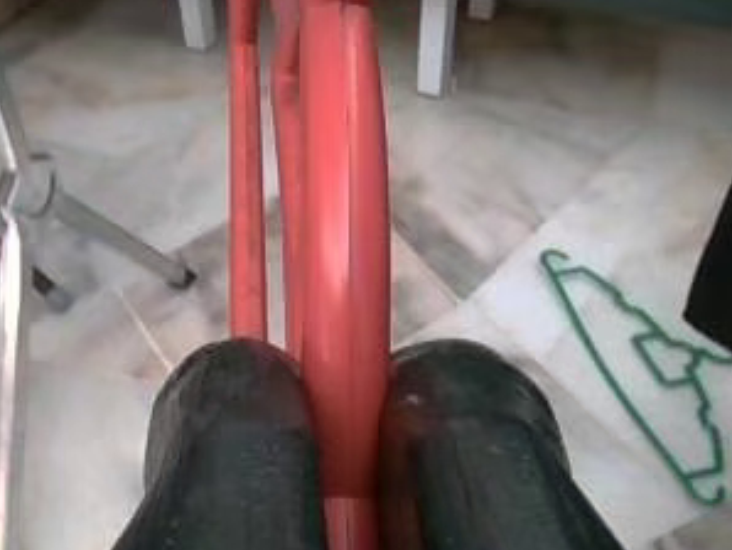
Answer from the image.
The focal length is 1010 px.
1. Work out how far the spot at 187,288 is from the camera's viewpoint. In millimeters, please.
1139 millimeters
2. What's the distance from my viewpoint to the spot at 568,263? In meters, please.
1.161 meters
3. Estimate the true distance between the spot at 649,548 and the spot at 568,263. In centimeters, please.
36.8 centimeters
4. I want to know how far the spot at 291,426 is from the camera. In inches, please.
3.0 inches
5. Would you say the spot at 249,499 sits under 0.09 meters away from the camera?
yes
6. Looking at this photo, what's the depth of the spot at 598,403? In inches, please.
39.9 inches
